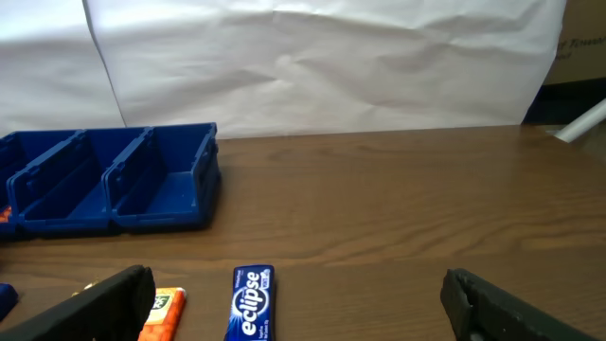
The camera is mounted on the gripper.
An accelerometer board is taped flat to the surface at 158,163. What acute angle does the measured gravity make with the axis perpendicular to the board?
88 degrees
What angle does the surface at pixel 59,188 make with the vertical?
2 degrees
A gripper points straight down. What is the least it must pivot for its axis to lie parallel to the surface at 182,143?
2 degrees
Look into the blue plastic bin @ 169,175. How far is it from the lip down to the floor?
3 inches
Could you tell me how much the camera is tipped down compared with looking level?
30 degrees
